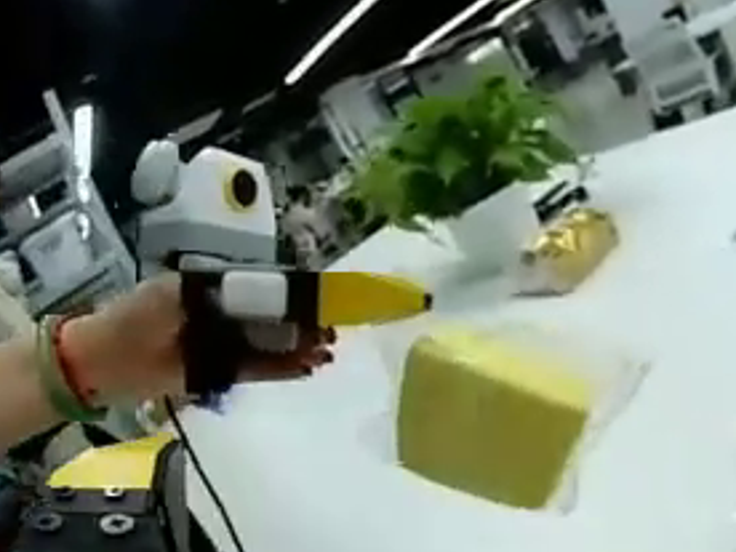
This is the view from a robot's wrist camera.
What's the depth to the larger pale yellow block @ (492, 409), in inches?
approx. 8.6 in
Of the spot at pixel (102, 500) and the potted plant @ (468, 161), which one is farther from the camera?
the potted plant @ (468, 161)
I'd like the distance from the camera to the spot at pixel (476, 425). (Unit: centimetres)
approx. 22.5 cm
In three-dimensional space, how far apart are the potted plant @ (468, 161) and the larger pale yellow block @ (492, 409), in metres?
approx. 0.684 m
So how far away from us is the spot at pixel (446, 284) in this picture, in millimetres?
approx. 1090 mm
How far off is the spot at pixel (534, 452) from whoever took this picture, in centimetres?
approx. 21.2 cm
